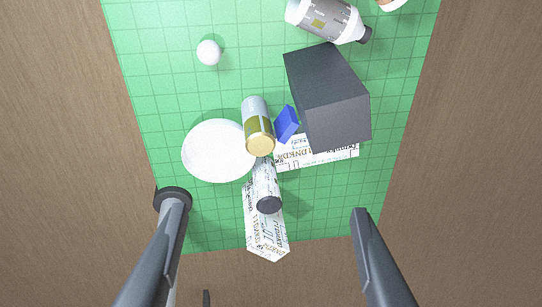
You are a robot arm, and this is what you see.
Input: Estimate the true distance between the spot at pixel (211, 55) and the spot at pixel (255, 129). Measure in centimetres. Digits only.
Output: 14.3
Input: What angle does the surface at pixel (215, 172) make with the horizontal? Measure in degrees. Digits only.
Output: 69
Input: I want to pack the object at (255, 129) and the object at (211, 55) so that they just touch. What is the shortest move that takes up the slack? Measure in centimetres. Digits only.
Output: 9.7
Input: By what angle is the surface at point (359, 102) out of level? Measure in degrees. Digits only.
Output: 0
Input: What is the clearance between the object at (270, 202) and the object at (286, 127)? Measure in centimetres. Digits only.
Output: 8.3
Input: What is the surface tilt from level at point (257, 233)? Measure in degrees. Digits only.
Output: 90
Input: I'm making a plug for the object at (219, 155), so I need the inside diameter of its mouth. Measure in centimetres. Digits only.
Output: 14.5
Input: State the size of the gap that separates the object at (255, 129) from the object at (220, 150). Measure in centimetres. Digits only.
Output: 0.5
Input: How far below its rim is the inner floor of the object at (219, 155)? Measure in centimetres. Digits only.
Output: 5.7
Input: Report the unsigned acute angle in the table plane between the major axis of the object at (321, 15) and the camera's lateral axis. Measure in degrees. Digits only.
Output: 25
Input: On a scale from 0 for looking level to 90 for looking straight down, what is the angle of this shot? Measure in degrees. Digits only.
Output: 51
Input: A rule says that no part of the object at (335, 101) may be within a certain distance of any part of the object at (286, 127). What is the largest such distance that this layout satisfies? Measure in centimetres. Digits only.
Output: 2.6
